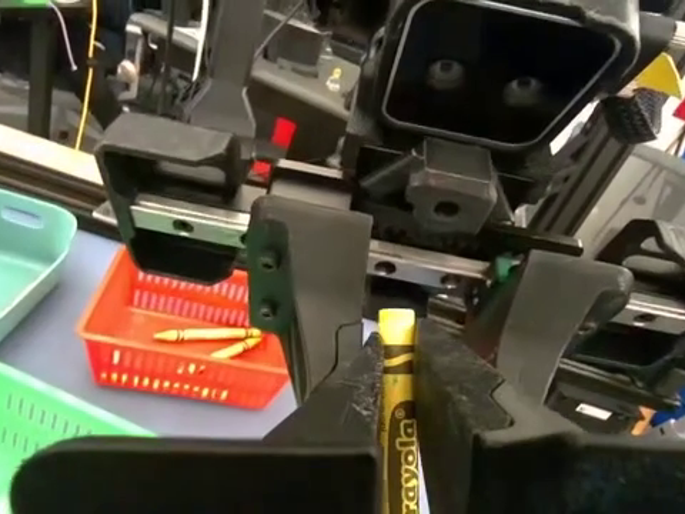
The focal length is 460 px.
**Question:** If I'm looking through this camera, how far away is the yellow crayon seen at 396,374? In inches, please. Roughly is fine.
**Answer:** 3 in

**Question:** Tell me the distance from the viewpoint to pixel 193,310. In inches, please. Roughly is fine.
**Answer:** 16 in

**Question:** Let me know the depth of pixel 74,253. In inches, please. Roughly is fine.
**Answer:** 17 in

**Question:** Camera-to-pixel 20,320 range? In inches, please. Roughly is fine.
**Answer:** 14 in

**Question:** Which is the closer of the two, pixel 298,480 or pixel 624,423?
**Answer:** pixel 298,480

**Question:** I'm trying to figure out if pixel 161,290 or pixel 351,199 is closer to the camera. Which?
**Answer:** pixel 351,199

